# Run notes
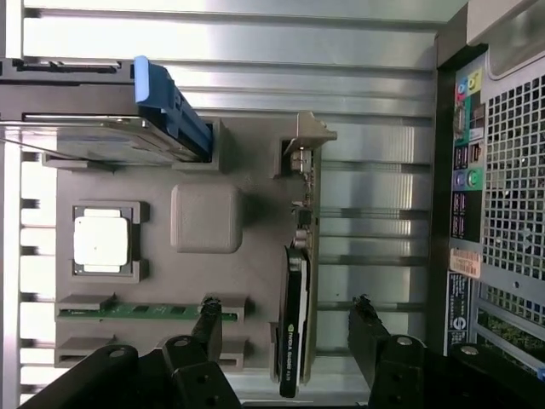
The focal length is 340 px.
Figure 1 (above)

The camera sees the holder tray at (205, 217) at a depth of 0.137 m.
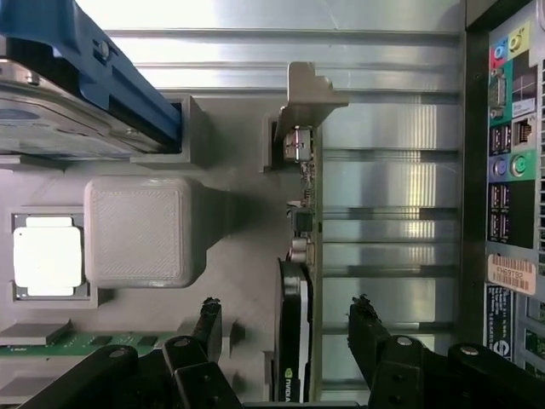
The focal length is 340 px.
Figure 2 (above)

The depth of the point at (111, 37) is 0.226 m.
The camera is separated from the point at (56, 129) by 0.128 m.
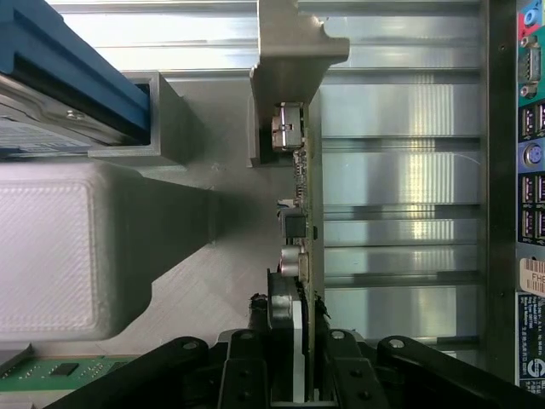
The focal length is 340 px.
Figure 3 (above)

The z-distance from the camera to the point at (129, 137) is 0.141 m.
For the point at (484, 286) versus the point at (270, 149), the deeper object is the point at (484, 286).
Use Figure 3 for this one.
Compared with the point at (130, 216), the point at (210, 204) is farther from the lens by 0.131 m.
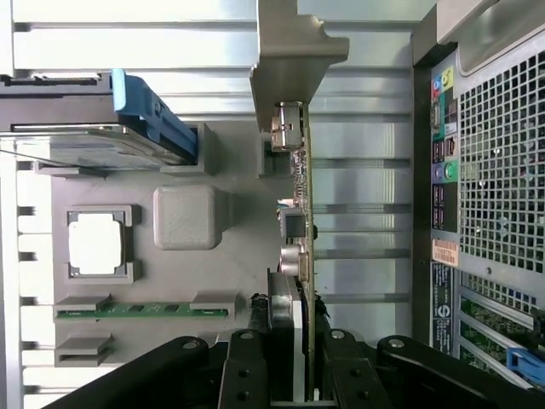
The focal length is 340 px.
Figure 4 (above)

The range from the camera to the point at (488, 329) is 0.222 m.
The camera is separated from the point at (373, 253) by 0.295 m.
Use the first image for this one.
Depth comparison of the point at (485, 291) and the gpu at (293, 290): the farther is the point at (485, 291).
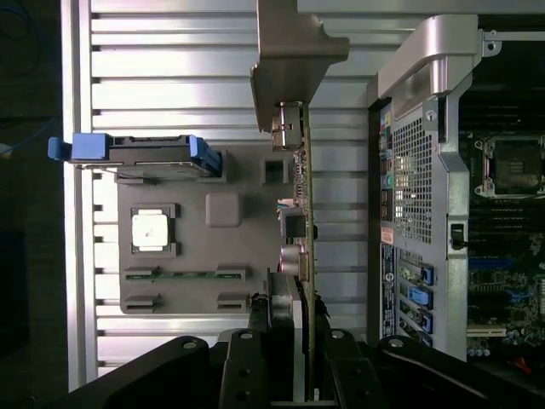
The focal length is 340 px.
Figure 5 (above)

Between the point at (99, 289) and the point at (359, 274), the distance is 0.329 m.
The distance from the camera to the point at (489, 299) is 0.405 m.
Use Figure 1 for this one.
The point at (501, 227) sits 0.209 m from the camera.
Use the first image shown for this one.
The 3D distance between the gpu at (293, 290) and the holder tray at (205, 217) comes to 0.089 m.
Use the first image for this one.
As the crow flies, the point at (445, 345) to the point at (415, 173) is 0.143 m.
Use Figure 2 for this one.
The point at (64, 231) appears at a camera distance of 0.206 m.
